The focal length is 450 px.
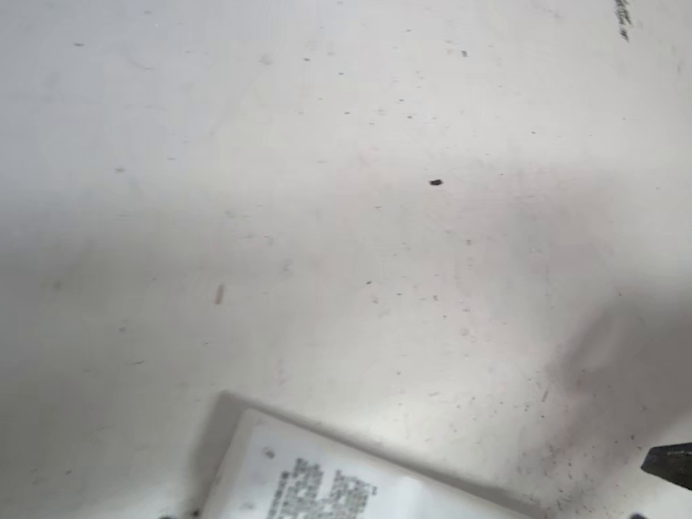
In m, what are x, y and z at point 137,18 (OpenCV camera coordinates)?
(-0.082, -0.091, 0.197)

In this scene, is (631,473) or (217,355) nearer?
(217,355)

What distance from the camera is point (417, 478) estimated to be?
0.597ft

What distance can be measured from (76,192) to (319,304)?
0.317 ft

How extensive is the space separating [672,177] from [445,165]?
10.44 inches

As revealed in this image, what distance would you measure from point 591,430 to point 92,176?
286 mm

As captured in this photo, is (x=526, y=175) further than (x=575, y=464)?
Yes

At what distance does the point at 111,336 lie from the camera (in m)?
0.166

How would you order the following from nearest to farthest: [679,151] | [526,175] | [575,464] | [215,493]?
[215,493], [575,464], [526,175], [679,151]

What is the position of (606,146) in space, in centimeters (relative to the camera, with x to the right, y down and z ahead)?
(20.7, -8.3, 33.6)

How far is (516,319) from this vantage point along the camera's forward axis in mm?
252

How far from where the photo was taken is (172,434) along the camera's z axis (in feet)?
0.544

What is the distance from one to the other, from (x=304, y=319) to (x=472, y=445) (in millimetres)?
107

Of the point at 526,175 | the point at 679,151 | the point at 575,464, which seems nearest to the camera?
the point at 575,464

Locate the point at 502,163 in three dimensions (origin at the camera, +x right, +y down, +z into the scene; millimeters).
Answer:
(100, -56, 276)

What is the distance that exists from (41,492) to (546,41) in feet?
1.236

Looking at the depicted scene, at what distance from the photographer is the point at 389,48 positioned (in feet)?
0.838

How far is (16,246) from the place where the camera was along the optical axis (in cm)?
16.1

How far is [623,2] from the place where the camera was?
403 millimetres

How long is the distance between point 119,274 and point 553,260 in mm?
240

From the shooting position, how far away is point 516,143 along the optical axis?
11.28 inches

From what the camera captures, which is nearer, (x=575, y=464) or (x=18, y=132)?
(x=18, y=132)

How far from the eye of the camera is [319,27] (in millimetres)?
237
